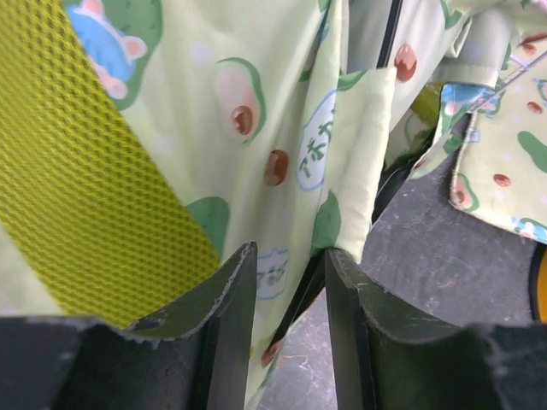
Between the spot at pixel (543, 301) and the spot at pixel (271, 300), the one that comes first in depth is the spot at pixel (271, 300).
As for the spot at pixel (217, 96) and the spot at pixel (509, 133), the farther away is the spot at pixel (509, 133).
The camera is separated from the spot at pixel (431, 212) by 355 millimetres.
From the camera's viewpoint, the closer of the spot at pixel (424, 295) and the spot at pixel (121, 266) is the spot at pixel (121, 266).
